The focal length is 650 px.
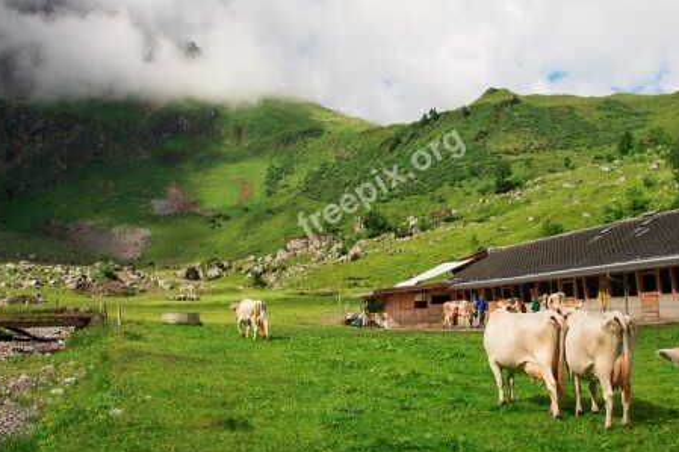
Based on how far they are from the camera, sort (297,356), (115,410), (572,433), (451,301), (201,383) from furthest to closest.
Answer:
(451,301)
(297,356)
(201,383)
(115,410)
(572,433)

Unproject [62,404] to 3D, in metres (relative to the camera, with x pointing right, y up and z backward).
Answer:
(-8.34, -5.48, -21.09)

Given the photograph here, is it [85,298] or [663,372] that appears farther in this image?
[85,298]

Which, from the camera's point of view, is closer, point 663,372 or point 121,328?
point 663,372

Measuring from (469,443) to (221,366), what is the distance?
1408cm

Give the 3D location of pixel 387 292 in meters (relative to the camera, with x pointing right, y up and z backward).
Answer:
(4.58, -6.15, -59.73)

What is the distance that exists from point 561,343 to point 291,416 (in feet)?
21.7

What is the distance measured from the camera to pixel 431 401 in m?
16.8

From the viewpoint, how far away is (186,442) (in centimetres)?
1355

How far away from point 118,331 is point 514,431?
95.9 feet

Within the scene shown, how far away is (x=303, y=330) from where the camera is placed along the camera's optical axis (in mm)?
44911

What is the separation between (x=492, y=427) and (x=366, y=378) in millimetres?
7871

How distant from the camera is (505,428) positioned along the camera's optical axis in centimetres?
1336

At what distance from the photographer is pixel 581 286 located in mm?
42892

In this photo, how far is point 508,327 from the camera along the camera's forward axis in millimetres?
15781

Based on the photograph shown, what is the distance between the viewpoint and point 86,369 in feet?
94.2

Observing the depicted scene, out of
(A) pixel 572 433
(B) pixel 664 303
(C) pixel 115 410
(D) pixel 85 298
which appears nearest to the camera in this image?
(A) pixel 572 433

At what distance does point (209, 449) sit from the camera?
1292 cm

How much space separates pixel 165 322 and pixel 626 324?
126 feet

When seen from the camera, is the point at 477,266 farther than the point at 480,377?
Yes

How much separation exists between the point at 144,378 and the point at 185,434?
786cm

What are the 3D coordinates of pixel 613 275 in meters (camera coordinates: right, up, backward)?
(17.88, -3.29, -40.79)

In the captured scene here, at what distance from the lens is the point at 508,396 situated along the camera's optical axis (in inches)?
644
